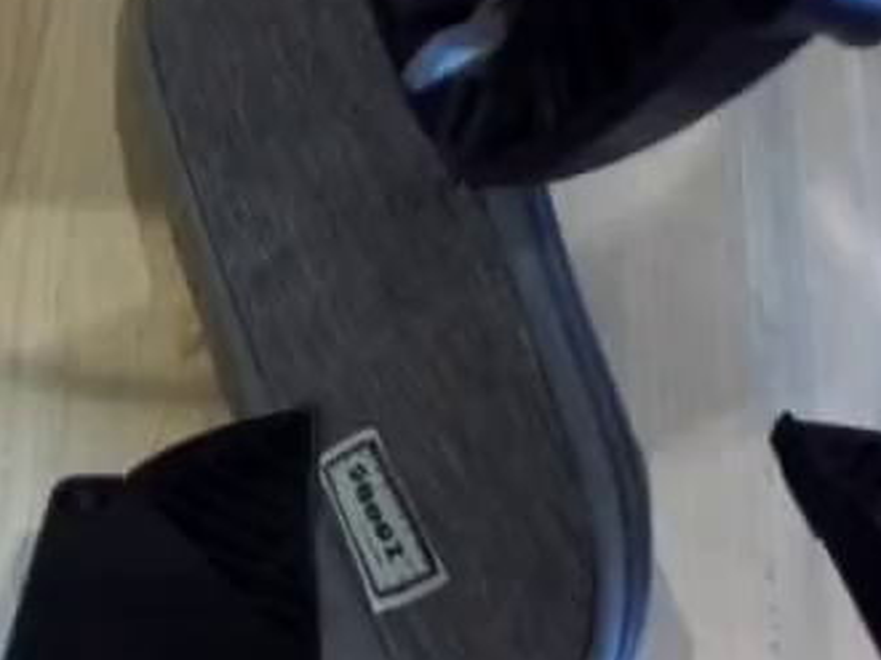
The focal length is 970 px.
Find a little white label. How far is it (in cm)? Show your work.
Location: (399, 562)
Endpoints: (337, 444), (414, 600)
Span in the image = sqrt((414 - 337)^2 + (600 - 444)^2) = 174 px
Actual span ≈ 3.8 cm
Distance from the camera = focal length * actual span / span in the image = 970 * 3.8 / 174 = 21.2 cm
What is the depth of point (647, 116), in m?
0.131
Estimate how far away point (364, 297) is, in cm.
19.9
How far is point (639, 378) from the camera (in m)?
0.298
